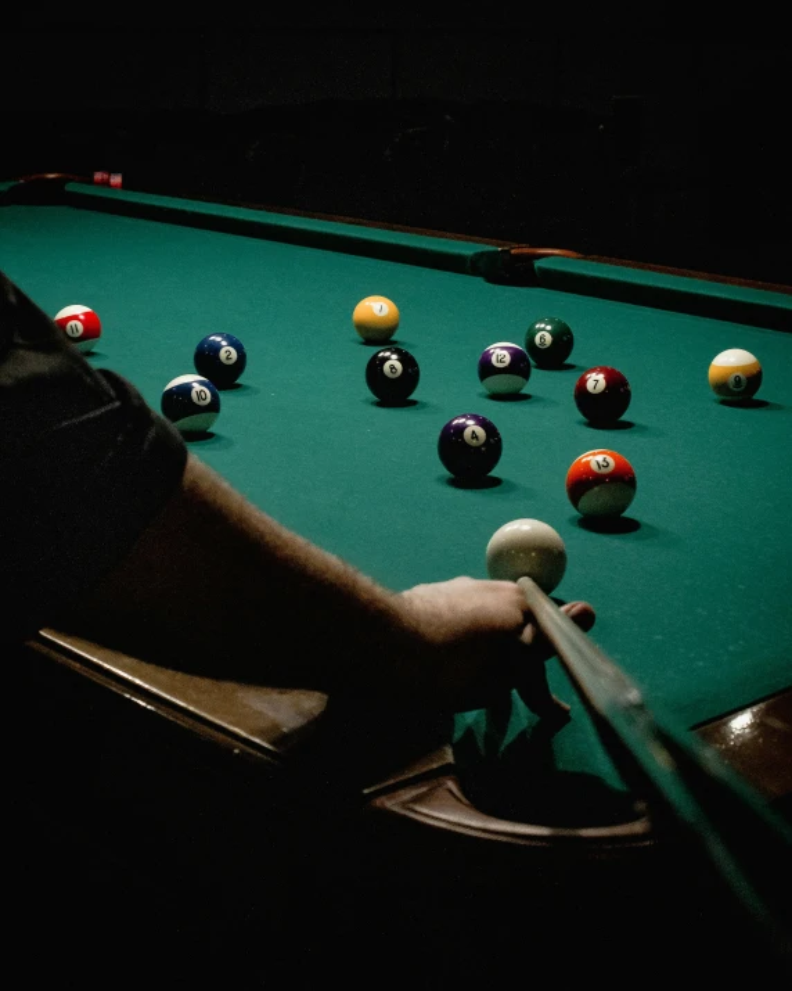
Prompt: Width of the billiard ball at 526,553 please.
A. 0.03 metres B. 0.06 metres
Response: B

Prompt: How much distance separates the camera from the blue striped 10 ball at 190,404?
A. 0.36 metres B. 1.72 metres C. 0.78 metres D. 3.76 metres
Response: B

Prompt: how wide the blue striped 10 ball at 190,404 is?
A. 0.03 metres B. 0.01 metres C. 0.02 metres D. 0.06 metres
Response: D

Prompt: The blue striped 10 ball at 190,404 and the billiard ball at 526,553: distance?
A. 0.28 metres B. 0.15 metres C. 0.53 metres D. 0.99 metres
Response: C

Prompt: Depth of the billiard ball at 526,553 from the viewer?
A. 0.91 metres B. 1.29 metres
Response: B

